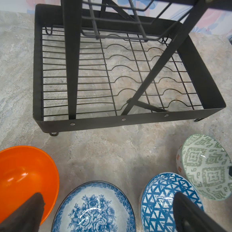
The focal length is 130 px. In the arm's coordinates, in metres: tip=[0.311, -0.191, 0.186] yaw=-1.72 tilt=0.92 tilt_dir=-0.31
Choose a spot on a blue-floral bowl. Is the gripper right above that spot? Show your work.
Blue-floral bowl: pixel (93, 213)
Where the gripper would land: (89, 194)
Offset right in the picture ≈ 0.011 m
Offset up in the picture ≈ -0.028 m
Picture right, in the arm's axes = (cos(yaw), sin(yaw)) = (cos(-1.72), sin(-1.72)) = (-0.149, -0.989)
Picture up, in the arm's axes = (-sin(yaw), cos(yaw)) = (0.989, -0.149)
Move = offset right · picture right + offset up · picture up = 0.011 · (-0.149, -0.989) + (-0.028) · (0.989, -0.149) = (-0.029, -0.007) m
New position = tip + move = (0.311, -0.191) + (-0.029, -0.007) = (0.282, -0.198) m
Distance to move = √((-0.029)² + (-0.007)²) = 0.030 m
Lined up (within 0.02 m)? 0.030 ≥ 0.02, so no
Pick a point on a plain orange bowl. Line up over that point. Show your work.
Plain orange bowl: pixel (9, 181)
Where the gripper would land: (89, 194)
Offset right in the picture ≈ -0.126 m
Offset up in the picture ≈ 0.018 m
Picture right, in the arm's axes = (cos(yaw), sin(yaw)) = (cos(-1.72), sin(-1.72)) = (-0.149, -0.989)
Picture up, in the arm's axes = (-sin(yaw), cos(yaw)) = (0.989, -0.149)
Move = offset right · picture right + offset up · picture up = -0.126 · (-0.149, -0.989) + 0.018 · (0.989, -0.149) = (0.037, 0.122) m
New position = tip + move = (0.311, -0.191) + (0.037, 0.122) = (0.348, -0.069) m
Distance to move = √(0.037² + 0.122²) = 0.127 m
Lined up before the move (within 0.02 m)? 0.127 ≥ 0.02, so no
